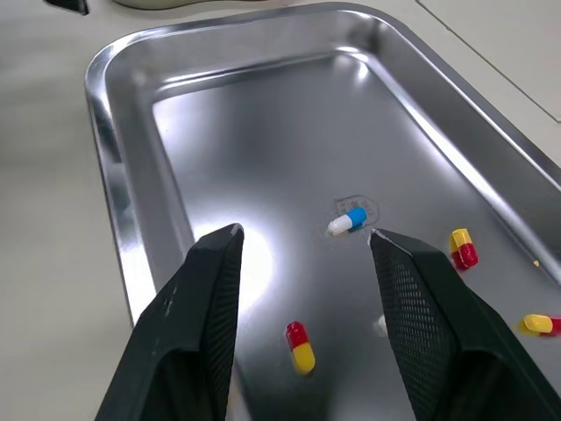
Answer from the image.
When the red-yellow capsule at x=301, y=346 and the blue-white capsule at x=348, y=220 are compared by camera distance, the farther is the blue-white capsule.
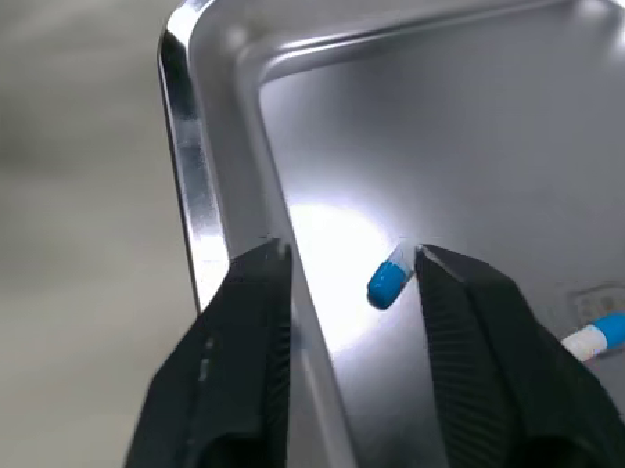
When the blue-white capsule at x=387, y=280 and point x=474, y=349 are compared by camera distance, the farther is the blue-white capsule at x=387, y=280.
